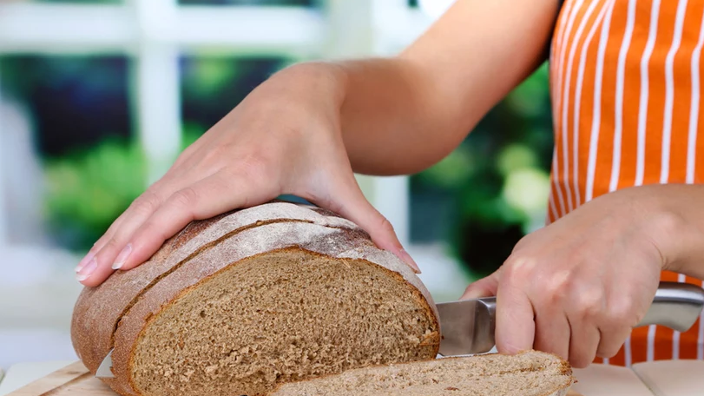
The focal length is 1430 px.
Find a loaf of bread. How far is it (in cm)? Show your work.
Location: (253, 308)
Edges: (71, 333), (423, 287)
Size in pixels = √((423 - 71)² + (333 - 287)²) = 355 px
True size ≈ 18.0 cm
Depth = focal length · true size / size in pixels = 1430 · 18.0 / 355 = 72.5 cm
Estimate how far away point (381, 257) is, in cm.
74.6
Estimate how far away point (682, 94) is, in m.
0.85
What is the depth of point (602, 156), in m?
0.90
